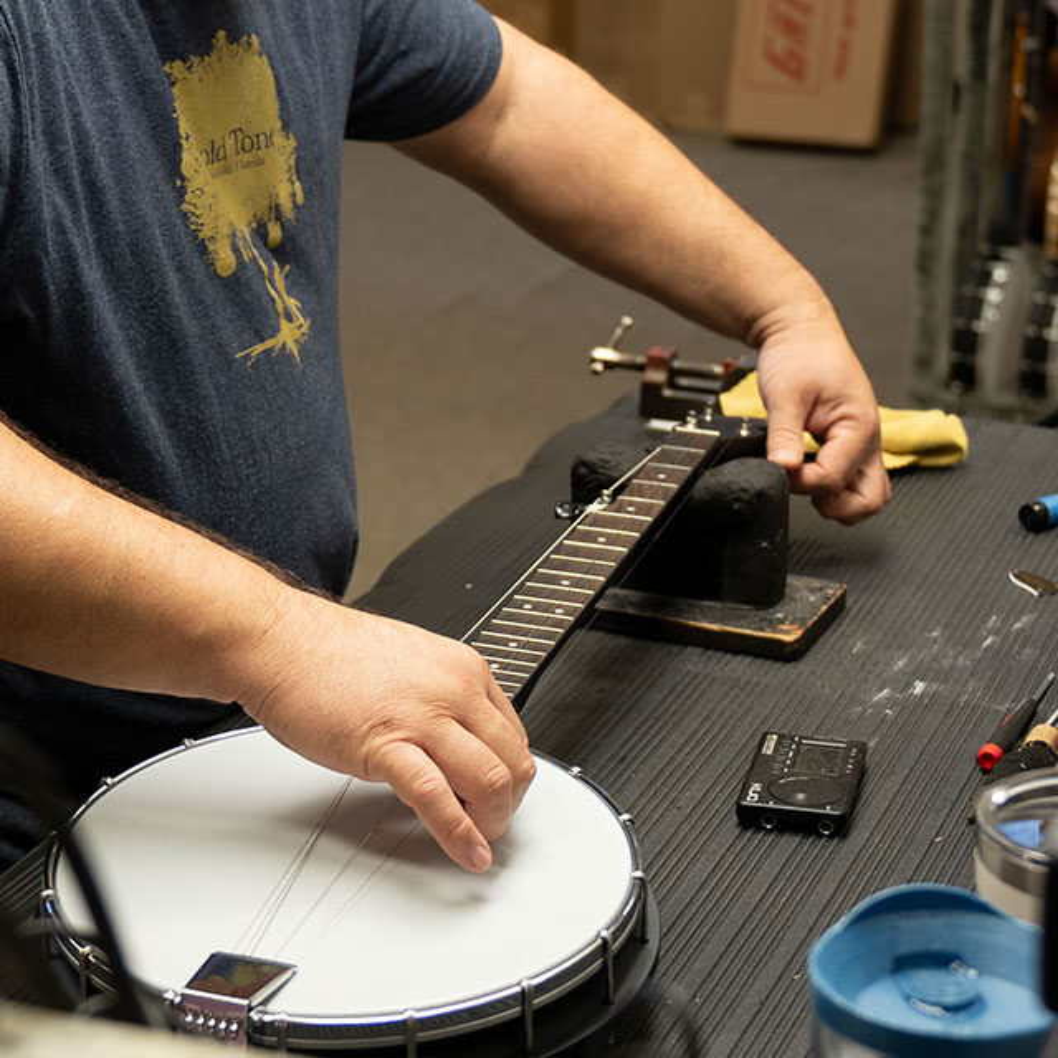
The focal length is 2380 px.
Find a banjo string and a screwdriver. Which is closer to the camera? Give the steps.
Banjo string: at (286, 880), depth ≈ 118.2 cm
Screwdriver: at (1012, 728), depth ≈ 139.2 cm
Depths: 118.2 < 139.2
Closer to the camera: banjo string
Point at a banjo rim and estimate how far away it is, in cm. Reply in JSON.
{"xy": [404, 1019], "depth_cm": 106.4}
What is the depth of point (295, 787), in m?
1.270
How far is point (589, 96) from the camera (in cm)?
190.0
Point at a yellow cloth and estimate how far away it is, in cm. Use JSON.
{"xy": [896, 428], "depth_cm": 182.9}
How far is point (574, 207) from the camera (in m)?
1.897
